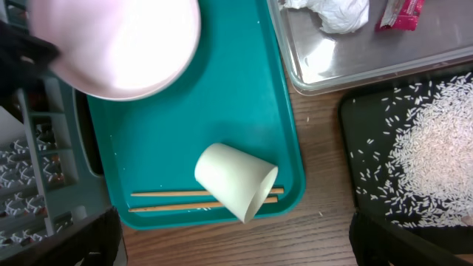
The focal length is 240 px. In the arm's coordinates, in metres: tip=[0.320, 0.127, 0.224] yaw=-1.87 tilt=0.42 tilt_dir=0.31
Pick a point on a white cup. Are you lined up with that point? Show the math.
White cup: pixel (235, 176)
Going straight down, the gripper lands at: (278, 143)
Gap right in the image ~ -0.041 m
Gap up in the image ~ -0.029 m
Image right, in the arm's axes = (cos(yaw), sin(yaw)) = (cos(-1.87), sin(-1.87)) = (-0.295, -0.956)
Image up, in the arm's axes = (-sin(yaw), cos(yaw)) = (0.956, -0.295)
Move = gap right * image right + gap up * image up = -0.041 * (-0.295, -0.956) + (-0.029) * (0.956, -0.295) = (-0.016, 0.048) m
Target = tip + move = (0.320, 0.127) + (-0.016, 0.048) = (0.304, 0.175) m
Distance to move = sqrt((-0.016)**2 + 0.048**2) = 0.051 m
Lined up (within 0.02 m)? 0.051 >= 0.02, so no
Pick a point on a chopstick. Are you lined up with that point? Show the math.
Chopstick: pixel (271, 199)
Going straight down, the gripper lands at: (278, 143)
Gap right in the image ~ -0.007 m
Gap up in the image ~ -0.076 m
Image right, in the arm's axes = (cos(yaw), sin(yaw)) = (cos(-1.87), sin(-1.87)) = (-0.295, -0.956)
Image up, in the arm's axes = (-sin(yaw), cos(yaw)) = (0.956, -0.295)
Move = gap right * image right + gap up * image up = -0.007 * (-0.295, -0.956) + (-0.076) * (0.956, -0.295) = (-0.071, 0.029) m
Target = tip + move = (0.320, 0.127) + (-0.071, 0.029) = (0.249, 0.156) m
Distance to move = sqrt((-0.071)**2 + 0.029**2) = 0.077 m
Lined up (within 0.02 m)? 0.077 >= 0.02, so no
